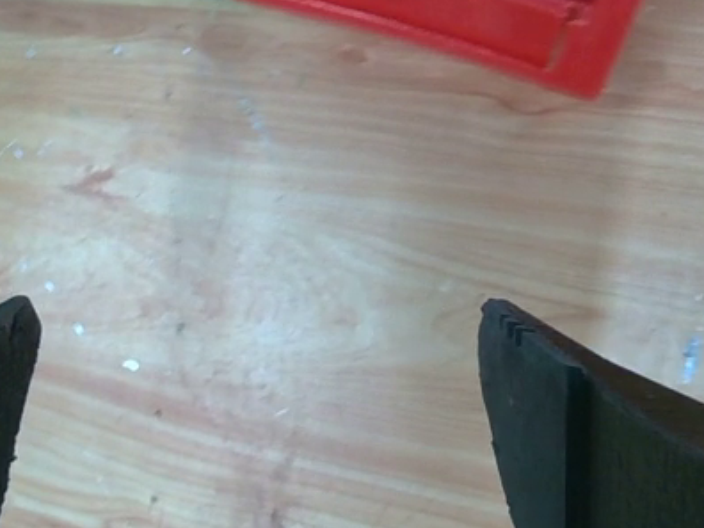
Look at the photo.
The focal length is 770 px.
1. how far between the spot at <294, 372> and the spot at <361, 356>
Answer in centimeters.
2.5 centimeters
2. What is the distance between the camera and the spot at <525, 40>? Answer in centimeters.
21.3 centimeters
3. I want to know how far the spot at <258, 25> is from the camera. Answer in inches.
10.6 inches
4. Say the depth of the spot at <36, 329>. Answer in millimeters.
145 millimeters
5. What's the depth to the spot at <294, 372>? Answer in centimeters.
27.2 centimeters
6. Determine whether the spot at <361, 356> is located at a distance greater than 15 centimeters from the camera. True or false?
true
